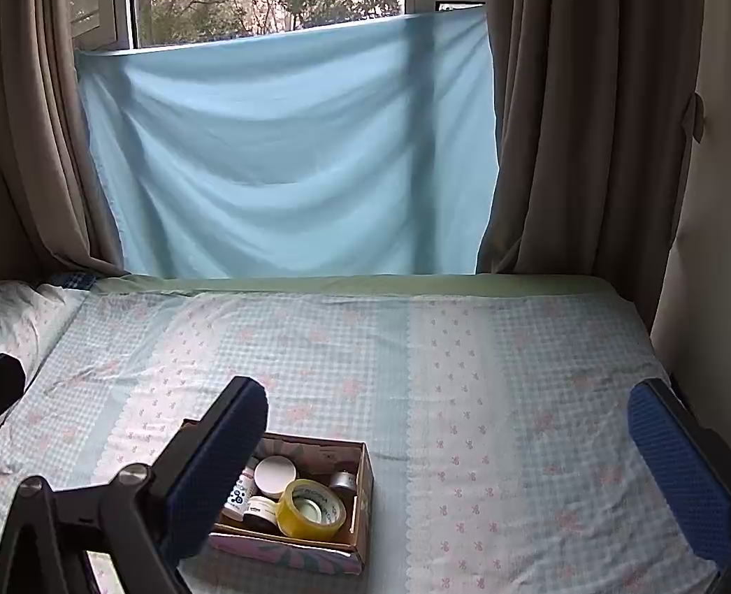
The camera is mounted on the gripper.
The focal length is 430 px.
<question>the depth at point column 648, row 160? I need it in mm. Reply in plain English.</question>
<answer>Looking through the camera, point column 648, row 160 is about 784 millimeters away.</answer>
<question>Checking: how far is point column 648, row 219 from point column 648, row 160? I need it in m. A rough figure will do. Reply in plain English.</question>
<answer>The 3D distance between point column 648, row 219 and point column 648, row 160 comes to 0.15 meters.</answer>
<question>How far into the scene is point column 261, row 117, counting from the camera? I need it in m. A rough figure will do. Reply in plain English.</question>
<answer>In camera coordinates, point column 261, row 117 has a depth of 1.07 meters.</answer>
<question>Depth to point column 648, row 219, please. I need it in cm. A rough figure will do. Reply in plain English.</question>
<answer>The distance from the camera to point column 648, row 219 is 84 centimeters.</answer>
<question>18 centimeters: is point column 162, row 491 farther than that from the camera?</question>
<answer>No</answer>
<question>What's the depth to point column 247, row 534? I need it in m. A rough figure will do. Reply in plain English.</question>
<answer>Point column 247, row 534 lies at roughly 0.49 meters from the camera.</answer>
